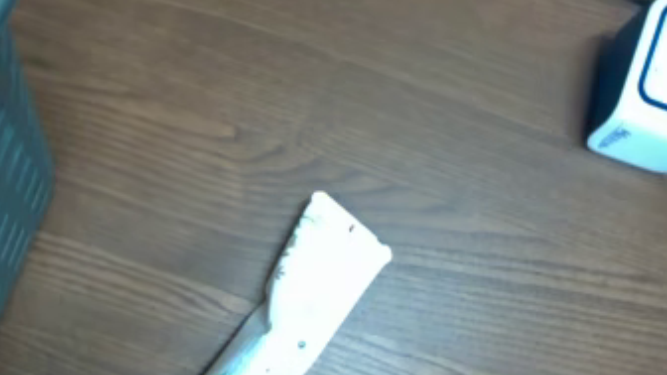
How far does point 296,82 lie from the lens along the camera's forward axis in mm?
525

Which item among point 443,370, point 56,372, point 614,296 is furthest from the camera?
point 614,296

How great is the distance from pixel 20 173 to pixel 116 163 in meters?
0.126

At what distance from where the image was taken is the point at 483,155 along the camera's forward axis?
535 millimetres

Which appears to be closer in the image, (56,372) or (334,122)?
(56,372)

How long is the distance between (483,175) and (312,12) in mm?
196

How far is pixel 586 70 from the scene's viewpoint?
0.575m

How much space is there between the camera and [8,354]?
437 millimetres

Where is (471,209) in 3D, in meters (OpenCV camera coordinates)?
(0.112, 0.018, 0.520)

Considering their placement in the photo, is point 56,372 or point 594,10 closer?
point 56,372

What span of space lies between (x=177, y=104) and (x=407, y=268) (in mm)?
219

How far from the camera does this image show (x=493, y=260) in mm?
512

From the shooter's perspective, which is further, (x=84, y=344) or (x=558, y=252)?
(x=558, y=252)

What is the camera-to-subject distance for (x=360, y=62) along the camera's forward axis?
21.22 inches

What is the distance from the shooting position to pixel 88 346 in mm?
447

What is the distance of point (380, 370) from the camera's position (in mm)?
474

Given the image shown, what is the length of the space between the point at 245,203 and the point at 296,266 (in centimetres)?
7.2

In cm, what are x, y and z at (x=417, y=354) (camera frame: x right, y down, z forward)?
(6.4, 12.6, 48.2)

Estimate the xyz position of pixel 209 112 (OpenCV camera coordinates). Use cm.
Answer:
(-9.6, -5.8, 50.6)

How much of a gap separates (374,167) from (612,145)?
204mm

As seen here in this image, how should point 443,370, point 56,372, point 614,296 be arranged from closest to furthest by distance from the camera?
point 56,372 → point 443,370 → point 614,296

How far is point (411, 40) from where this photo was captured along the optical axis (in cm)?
55.3

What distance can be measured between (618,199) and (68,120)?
44.9 cm
